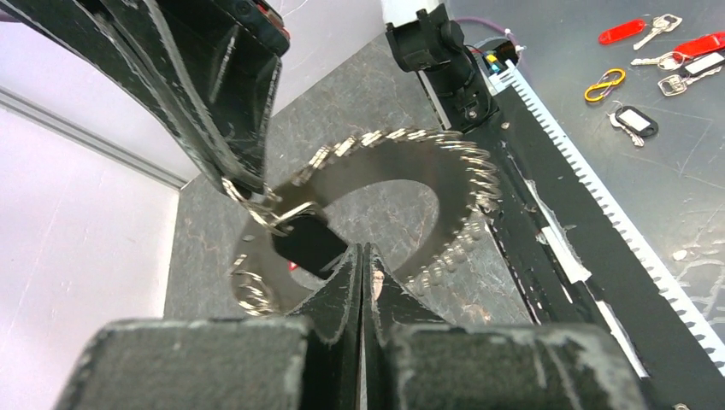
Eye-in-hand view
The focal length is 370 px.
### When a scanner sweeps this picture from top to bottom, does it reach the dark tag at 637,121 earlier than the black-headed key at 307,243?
yes

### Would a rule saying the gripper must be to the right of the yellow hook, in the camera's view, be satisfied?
no

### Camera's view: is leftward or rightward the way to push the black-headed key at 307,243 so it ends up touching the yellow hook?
rightward

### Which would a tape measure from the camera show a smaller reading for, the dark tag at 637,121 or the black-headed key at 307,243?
the black-headed key

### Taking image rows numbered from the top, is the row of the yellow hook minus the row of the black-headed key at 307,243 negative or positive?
negative

